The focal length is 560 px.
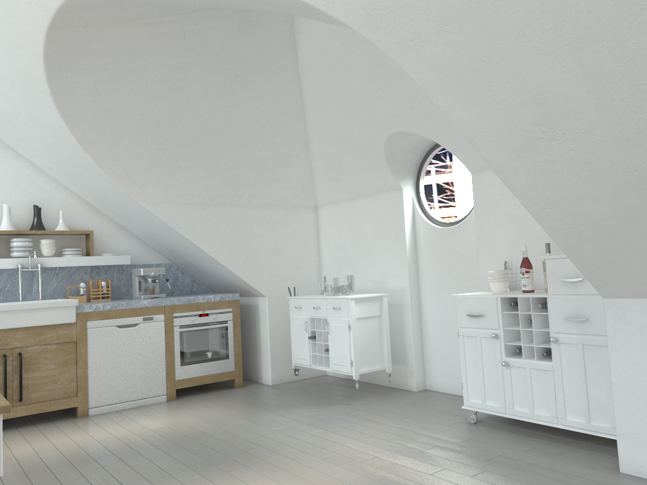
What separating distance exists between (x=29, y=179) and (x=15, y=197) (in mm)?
228

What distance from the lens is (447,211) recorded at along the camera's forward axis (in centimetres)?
4149

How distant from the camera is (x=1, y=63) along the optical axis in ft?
13.1

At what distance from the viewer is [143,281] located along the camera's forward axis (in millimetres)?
5823

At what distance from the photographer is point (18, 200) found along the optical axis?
5.56 m

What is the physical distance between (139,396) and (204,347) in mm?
752

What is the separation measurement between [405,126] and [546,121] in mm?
2477

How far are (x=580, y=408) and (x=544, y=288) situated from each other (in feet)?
3.23

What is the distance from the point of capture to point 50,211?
225 inches

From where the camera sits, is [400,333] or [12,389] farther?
[400,333]

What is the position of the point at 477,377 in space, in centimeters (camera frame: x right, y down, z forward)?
(108, 106, 393)

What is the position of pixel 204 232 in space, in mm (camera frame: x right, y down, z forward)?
(-1173, 69, 5517)

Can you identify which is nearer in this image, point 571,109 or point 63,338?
point 571,109

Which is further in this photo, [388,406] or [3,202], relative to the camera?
[3,202]

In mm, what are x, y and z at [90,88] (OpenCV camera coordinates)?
(-1711, -1007, 4116)

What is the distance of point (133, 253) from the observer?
20.3ft

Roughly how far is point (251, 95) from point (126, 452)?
291 centimetres

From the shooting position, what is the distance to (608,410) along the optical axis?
320 centimetres

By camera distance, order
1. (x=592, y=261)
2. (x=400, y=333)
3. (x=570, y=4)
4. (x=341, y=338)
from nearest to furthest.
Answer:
(x=570, y=4) → (x=592, y=261) → (x=341, y=338) → (x=400, y=333)

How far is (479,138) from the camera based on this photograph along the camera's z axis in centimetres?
242

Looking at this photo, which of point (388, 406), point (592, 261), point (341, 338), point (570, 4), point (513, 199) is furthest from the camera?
point (341, 338)

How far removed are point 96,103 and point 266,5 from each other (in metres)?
1.86

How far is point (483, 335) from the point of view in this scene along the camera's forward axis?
153 inches
